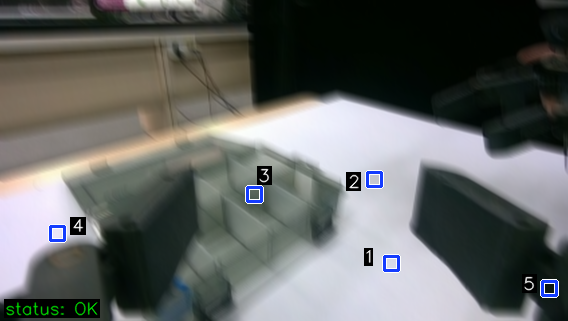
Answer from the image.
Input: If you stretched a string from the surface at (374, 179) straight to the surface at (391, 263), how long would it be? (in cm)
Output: 14 centimetres
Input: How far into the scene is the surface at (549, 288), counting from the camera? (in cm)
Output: 6 centimetres
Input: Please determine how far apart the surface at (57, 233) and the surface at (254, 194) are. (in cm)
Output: 19 centimetres
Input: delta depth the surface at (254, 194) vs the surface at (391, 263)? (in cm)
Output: 5 centimetres
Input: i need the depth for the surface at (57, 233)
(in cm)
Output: 28 centimetres
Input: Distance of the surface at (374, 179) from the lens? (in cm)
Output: 38 centimetres
